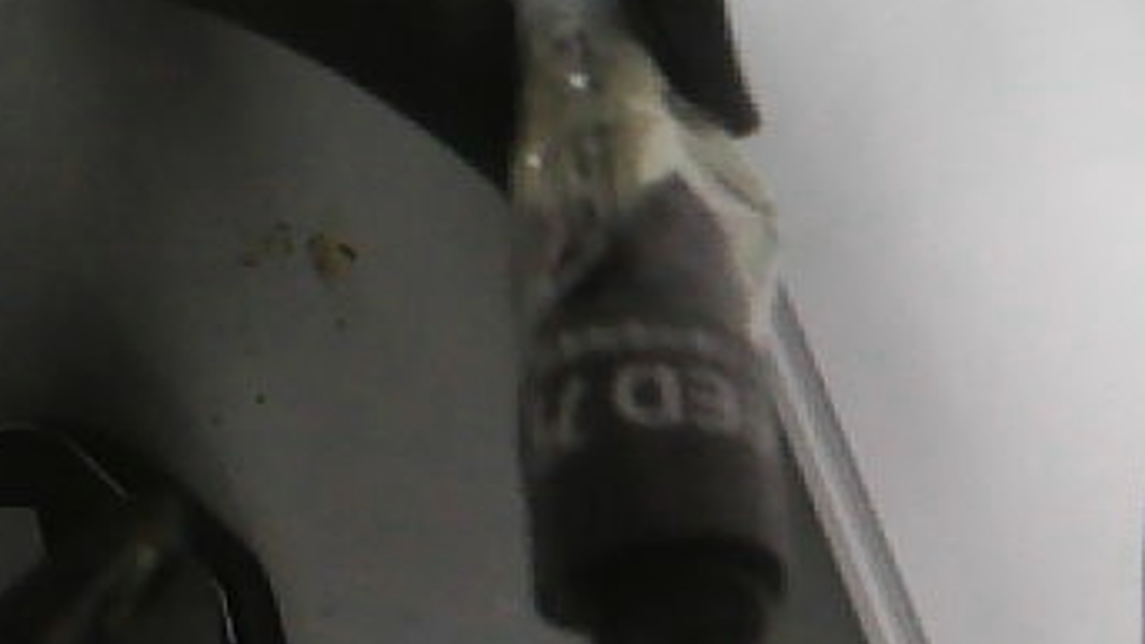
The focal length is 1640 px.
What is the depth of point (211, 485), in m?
1.075
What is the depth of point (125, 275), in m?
1.125
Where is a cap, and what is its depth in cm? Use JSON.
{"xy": [685, 625], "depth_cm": 11.9}
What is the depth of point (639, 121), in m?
0.164
